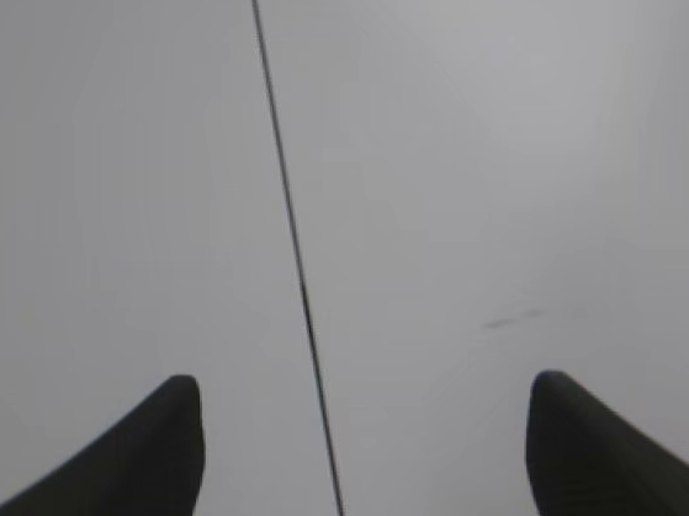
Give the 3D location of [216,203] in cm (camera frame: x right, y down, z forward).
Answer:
(-8.4, -3.6, 39.9)

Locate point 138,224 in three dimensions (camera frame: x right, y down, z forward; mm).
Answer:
(-135, -22, 399)

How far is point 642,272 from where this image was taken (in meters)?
0.407

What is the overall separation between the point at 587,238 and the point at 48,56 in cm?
37.7

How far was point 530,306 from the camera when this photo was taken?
0.404m

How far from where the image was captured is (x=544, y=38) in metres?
0.397

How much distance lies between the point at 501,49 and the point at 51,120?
0.981 feet

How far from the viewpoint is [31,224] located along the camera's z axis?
0.399 m

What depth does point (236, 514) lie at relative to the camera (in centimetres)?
40.6

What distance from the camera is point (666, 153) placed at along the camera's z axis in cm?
40.5

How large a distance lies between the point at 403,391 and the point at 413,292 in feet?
0.215

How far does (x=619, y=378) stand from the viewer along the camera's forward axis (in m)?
0.411

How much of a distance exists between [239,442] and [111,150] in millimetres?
210

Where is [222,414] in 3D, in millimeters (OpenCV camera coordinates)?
(-80, 103, 404)

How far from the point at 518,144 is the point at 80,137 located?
288 mm

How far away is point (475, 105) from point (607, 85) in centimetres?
9.0

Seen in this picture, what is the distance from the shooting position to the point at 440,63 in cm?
39.4

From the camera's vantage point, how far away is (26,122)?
0.401 meters
